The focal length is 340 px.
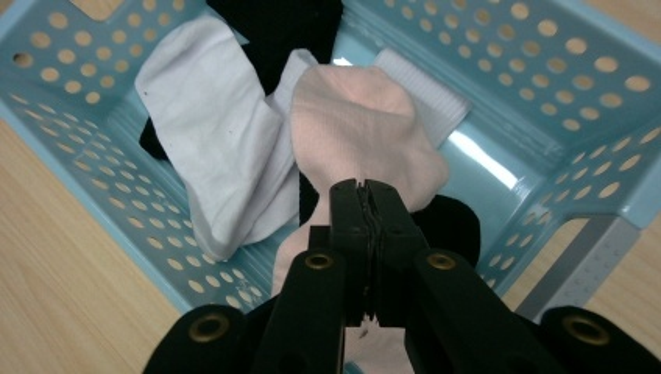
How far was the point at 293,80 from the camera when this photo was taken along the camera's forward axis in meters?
0.20

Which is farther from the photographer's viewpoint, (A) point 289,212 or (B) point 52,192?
(B) point 52,192

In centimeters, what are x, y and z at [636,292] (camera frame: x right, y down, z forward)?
(17.9, 6.2, 19.7)

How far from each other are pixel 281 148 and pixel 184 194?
8.4 centimetres

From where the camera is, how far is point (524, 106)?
20.7 centimetres

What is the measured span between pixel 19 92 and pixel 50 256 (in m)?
0.12

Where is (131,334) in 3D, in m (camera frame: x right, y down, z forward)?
(-0.134, 0.100, 0.227)

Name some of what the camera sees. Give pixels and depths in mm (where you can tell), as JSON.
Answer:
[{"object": "pale pink fabric sock", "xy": [362, 128]}, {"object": "white cloth sock", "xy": [222, 156], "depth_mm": 205}, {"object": "black sock", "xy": [292, 39], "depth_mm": 224}, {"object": "light blue perforated plastic basket", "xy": [546, 94], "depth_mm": 188}]

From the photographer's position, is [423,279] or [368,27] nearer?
[423,279]

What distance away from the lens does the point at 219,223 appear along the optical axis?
0.618 feet

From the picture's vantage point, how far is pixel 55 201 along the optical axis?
0.25 meters

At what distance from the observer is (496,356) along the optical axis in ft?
0.16

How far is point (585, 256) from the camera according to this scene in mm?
127

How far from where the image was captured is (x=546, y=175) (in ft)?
0.68

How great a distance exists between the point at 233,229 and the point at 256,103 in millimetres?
73

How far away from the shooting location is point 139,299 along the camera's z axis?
0.23 meters

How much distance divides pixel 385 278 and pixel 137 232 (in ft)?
0.43

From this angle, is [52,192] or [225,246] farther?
[52,192]
